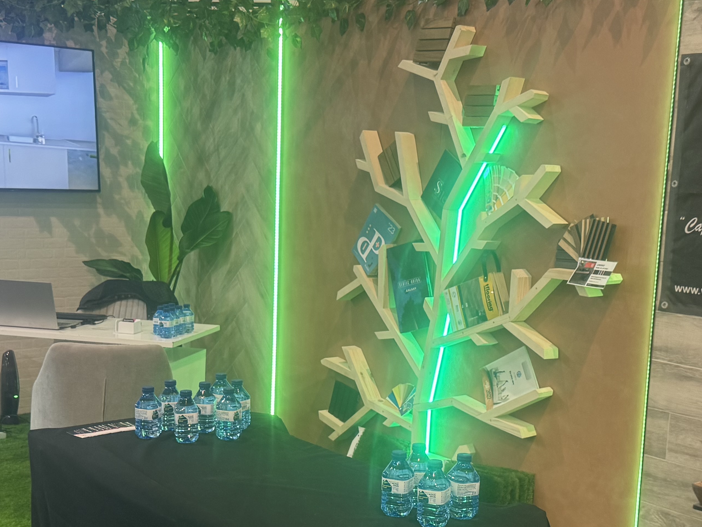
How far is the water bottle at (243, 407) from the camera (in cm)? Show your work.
Opposite edges: (237, 379), (248, 427)
Actual span ≈ 13.2 cm
Span in pixels = √((248 − 237)² + (427 − 379)²) = 49 px
Focal length ≈ 1090 px
Depth = focal length × actual span / span in pixels = 1090 × 13.2 / 49 = 293.6 cm
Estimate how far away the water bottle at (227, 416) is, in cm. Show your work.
Opposite edges: (228, 384), (228, 440)
Actual span ≈ 15.9 cm
Span in pixels = 440 − 384 = 56 px
Depth = focal length × actual span / span in pixels = 1090 × 15.9 / 56 = 309.5 cm
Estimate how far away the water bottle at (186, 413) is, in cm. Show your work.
Opposite edges: (186, 390), (186, 443)
Actual span ≈ 13.6 cm
Span in pixels = 443 − 390 = 53 px
Depth = focal length × actual span / span in pixels = 1090 × 13.6 / 53 = 279.7 cm
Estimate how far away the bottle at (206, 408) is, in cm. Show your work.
Opposite edges: (202, 380), (210, 433)
Actual span ≈ 15.4 cm
Span in pixels = √((210 − 202)² + (433 − 380)²) = 54 px
Depth = focal length × actual span / span in pixels = 1090 × 15.4 / 54 = 310.9 cm
